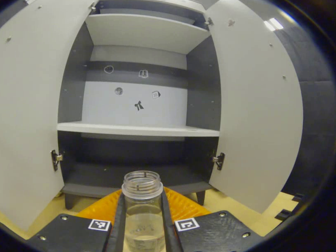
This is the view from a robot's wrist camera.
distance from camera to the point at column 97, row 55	50.9 cm
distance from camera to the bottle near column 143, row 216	9.5 cm
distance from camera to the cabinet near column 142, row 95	61.3 cm
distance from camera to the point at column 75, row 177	33.0 cm
